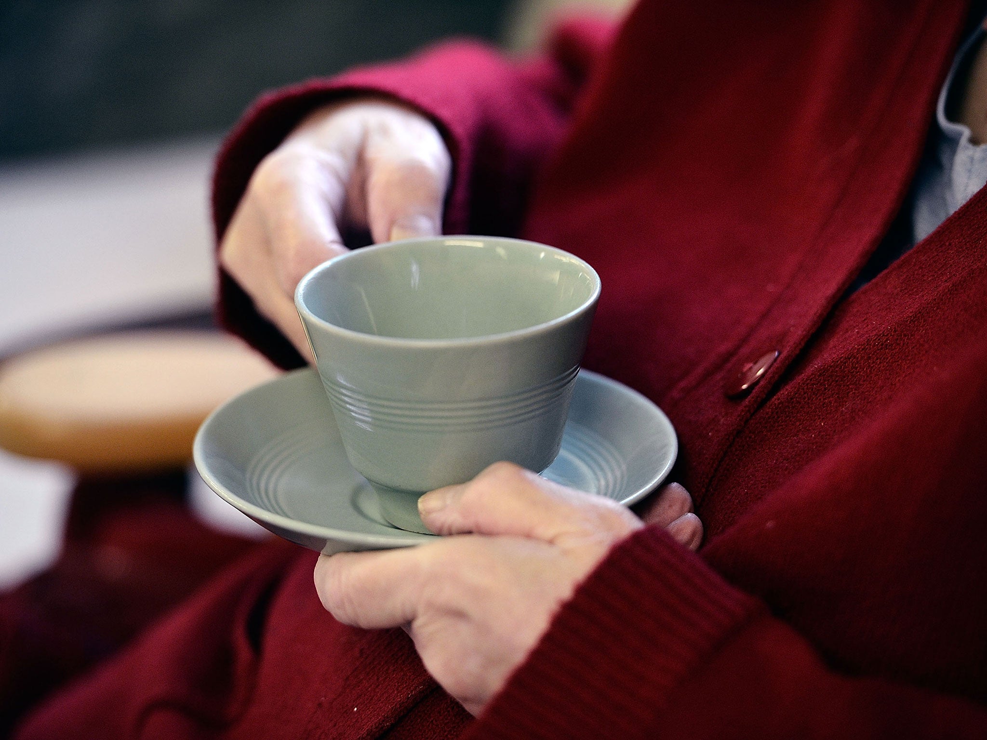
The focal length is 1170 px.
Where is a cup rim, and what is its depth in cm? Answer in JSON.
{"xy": [454, 340], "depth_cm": 31.2}
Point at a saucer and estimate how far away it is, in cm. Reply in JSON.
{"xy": [343, 506], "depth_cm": 37.8}
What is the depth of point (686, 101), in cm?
51.4
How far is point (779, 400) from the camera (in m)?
0.364
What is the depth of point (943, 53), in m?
0.412
